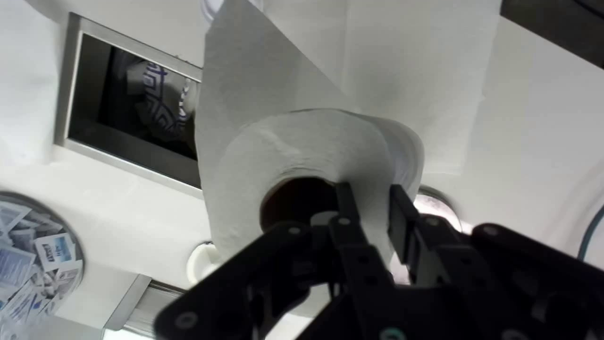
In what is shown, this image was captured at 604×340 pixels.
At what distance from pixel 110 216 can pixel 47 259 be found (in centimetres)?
9.8

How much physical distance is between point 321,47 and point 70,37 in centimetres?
31.3

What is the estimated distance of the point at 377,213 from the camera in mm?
168

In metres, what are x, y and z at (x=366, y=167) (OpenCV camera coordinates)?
(0.029, -0.002, 0.161)

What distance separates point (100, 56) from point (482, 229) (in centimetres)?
53.1

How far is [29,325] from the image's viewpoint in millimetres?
470

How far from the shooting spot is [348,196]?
15.1cm

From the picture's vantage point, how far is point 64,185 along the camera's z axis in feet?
1.721

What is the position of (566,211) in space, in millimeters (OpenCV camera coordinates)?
(389, 60, 514)

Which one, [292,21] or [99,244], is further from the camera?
[99,244]

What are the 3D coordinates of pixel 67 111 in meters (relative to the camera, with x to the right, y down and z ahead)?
(-0.322, -0.082, 0.471)

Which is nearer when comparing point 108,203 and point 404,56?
point 404,56

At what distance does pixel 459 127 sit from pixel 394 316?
0.443 meters

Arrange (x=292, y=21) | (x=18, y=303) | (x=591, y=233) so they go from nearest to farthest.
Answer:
(x=292, y=21)
(x=18, y=303)
(x=591, y=233)

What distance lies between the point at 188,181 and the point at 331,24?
30.3cm

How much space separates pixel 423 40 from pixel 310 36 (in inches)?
5.43

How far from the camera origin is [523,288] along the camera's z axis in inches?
4.23

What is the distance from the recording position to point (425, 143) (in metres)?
0.477

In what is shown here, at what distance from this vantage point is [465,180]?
499 millimetres

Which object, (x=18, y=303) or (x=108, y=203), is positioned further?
(x=108, y=203)

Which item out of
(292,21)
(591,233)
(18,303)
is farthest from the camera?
(591,233)

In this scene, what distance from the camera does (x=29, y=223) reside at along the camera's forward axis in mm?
509

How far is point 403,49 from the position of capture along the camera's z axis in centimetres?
42.6
